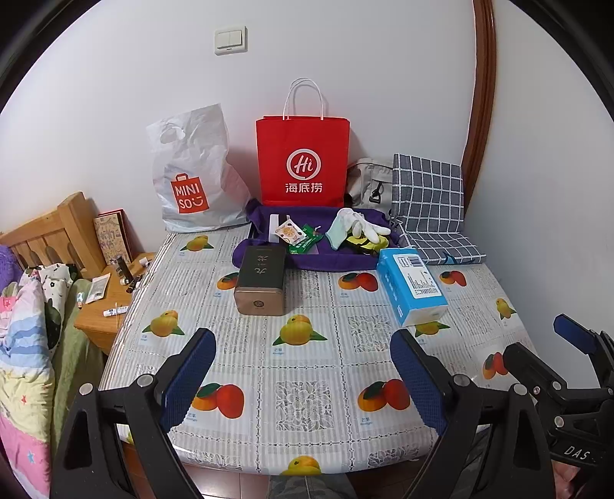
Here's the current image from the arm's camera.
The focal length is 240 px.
In the image, which direction should the green packet at (305, 244) be nudged to increase its distance from the blue tissue pack, right or left?
(a) right
(b) left
b

If you read the photo like a line of Hebrew text, does the blue tissue pack come before or after the middle?
(a) after
(b) before
b

Suppose the image is cut in two down the middle and only the right piece is saved. Is the white Miniso bag at (192, 173) in the saved piece?
(a) no
(b) yes
a

